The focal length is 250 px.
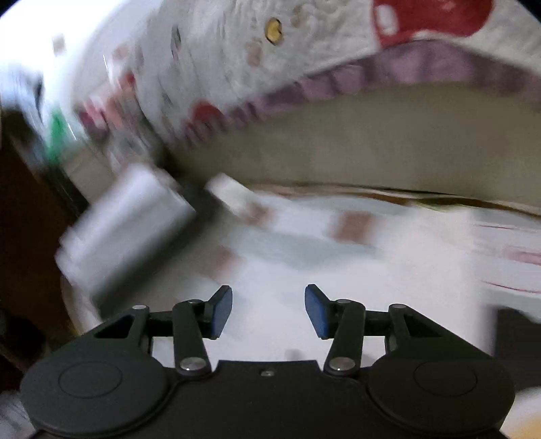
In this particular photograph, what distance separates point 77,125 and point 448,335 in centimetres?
108.7

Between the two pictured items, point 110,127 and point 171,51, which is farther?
point 110,127

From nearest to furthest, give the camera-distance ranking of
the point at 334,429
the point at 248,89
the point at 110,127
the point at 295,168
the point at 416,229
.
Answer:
the point at 334,429, the point at 416,229, the point at 248,89, the point at 295,168, the point at 110,127

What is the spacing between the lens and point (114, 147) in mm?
692

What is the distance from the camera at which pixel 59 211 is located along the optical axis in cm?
54.7

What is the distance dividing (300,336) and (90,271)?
34.3 centimetres

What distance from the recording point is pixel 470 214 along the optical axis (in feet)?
0.890

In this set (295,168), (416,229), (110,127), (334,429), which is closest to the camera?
(334,429)

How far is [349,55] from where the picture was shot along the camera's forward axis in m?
0.248

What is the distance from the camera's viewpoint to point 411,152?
31.1 cm

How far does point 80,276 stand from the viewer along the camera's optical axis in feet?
1.098

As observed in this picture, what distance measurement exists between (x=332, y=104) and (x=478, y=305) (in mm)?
333

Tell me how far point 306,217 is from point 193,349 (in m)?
0.396

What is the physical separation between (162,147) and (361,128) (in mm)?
646

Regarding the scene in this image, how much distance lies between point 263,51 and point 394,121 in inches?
8.82

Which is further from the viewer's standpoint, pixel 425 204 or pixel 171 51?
pixel 171 51

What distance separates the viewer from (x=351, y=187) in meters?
0.443

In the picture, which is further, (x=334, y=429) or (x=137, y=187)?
(x=137, y=187)

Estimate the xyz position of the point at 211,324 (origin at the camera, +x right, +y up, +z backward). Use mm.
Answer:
(-23, -33, -95)

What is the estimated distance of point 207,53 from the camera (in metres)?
0.369

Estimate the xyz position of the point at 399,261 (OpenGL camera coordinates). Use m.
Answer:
(0.163, -0.026, -0.287)

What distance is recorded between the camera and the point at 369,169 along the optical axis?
0.385 meters

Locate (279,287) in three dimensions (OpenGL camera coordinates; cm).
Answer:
(1.6, -6.6, -35.7)
